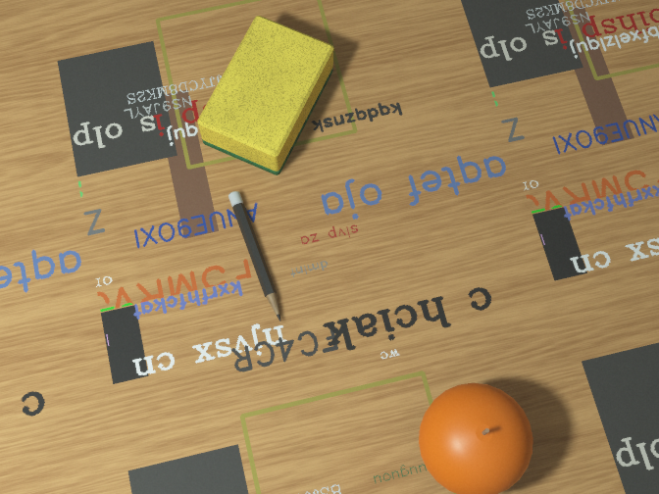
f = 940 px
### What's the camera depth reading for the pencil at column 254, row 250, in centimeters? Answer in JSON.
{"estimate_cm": 63.3}

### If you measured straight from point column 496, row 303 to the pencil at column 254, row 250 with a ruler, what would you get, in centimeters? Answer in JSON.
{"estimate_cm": 16.6}

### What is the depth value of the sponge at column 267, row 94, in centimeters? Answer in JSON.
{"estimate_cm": 64.0}

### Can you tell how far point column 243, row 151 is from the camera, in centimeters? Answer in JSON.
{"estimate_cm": 64.3}

